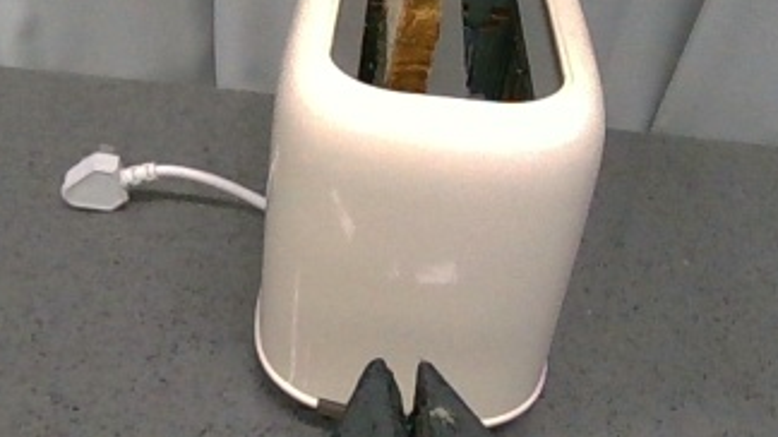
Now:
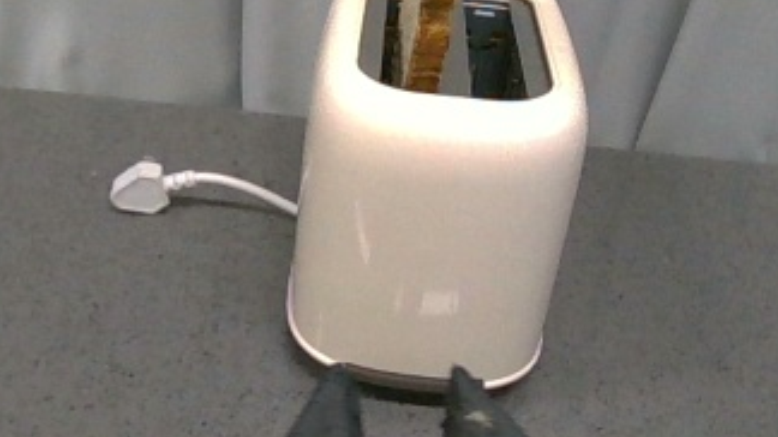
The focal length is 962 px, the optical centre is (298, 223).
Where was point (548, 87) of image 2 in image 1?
[558, 82]
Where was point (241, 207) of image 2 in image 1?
[209, 203]
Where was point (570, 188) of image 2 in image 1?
[582, 204]
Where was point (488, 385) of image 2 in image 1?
[481, 413]
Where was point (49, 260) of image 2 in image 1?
out of view
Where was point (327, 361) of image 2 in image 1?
[299, 396]
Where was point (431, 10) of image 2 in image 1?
out of view
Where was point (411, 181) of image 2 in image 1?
[394, 197]
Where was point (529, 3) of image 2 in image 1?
out of view
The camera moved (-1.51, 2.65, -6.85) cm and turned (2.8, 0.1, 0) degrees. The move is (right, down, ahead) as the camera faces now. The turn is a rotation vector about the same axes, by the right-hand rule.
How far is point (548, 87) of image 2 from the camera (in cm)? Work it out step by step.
In image 1: (558, 82)
Lens distortion: small
With the camera's turn undone = (558, 82) rotated by (-2.8, -0.1, 0) degrees = (555, 130)
Disparity in y = 130 − 87 = 43 px
Pixels from centre = 130 − 223 = -93 px
Depth = (focal length × move down − pixels from centre × move ahead) ÷ disparity = (962 × 2.65 − (-93) × (-6.85)) ÷ 43 = (2549.3 − 637.05) ÷ 43 = 1912.25 ÷ 43 = 44.5 cm
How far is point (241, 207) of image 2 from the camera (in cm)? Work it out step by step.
In image 1: (209, 203)
Lens distortion: small
With the camera's turn undone = (209, 203) rotated by (-2.8, -0.1, 0) degrees = (207, 250)
Disparity in y = 250 − 207 = 43 px
Pixels from centre = 250 − 223 = 27 px
Depth = (focal length × move down − pixels from centre × move ahead) ÷ disparity = (962 × 2.65 − 27 × (-6.85)) ÷ 43 = (2549.3 − (-184.95)) ÷ 43 = 2734.25 ÷ 43 = 63.6 cm
